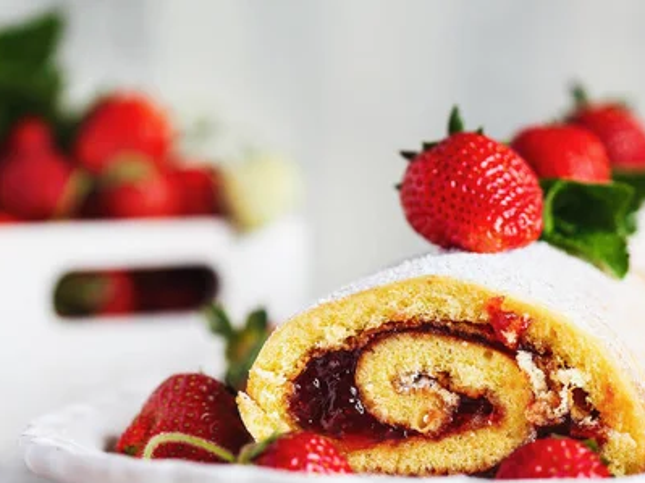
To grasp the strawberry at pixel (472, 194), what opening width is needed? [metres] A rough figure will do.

Close to 0.04 metres.

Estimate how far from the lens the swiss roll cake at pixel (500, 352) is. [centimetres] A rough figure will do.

Approximately 72 centimetres.

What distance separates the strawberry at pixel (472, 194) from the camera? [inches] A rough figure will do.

It's 30 inches away.

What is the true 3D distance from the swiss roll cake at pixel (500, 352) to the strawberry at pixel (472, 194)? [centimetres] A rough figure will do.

They're about 6 centimetres apart.

